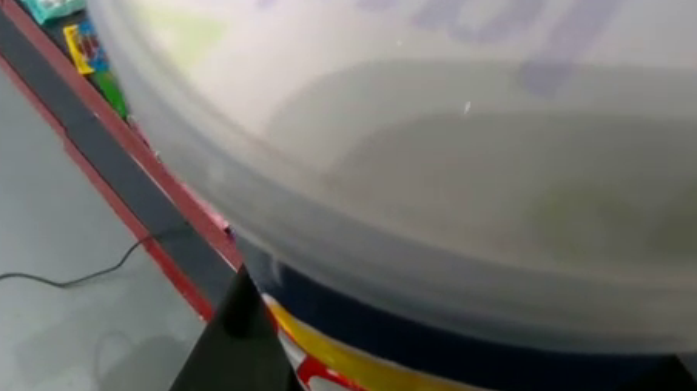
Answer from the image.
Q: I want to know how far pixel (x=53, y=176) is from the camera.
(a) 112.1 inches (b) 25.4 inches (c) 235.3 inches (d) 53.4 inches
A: d
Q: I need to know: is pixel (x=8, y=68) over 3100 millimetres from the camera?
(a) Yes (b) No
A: b
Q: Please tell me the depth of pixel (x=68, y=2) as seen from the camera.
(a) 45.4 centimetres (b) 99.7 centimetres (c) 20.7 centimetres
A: b
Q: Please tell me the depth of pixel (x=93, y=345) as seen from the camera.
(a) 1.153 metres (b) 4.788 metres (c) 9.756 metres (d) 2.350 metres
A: a
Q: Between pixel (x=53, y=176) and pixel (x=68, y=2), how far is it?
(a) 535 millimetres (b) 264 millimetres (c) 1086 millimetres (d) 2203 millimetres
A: a
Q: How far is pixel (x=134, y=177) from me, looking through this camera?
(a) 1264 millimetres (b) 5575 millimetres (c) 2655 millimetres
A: a
